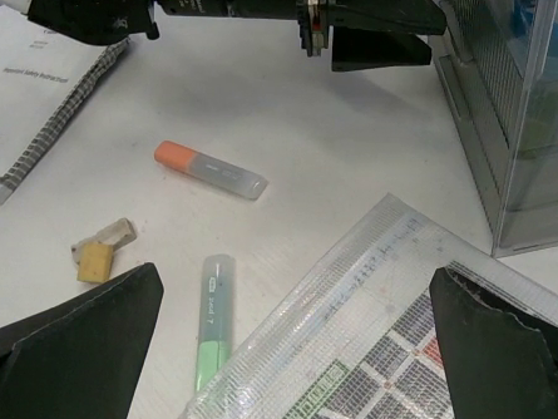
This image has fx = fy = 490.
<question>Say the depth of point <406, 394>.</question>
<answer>Approximately 28.9 cm.</answer>
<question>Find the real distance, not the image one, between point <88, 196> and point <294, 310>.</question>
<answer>Approximately 25.5 cm.</answer>
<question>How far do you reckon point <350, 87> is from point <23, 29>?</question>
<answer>Approximately 50.9 cm.</answer>
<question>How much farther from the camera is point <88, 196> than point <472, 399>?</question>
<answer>Approximately 38.1 cm.</answer>
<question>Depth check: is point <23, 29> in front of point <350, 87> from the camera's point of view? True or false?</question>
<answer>False.</answer>
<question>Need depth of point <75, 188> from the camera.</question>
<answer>Approximately 50.1 cm.</answer>
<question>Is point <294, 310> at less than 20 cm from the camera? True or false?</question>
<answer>False.</answer>
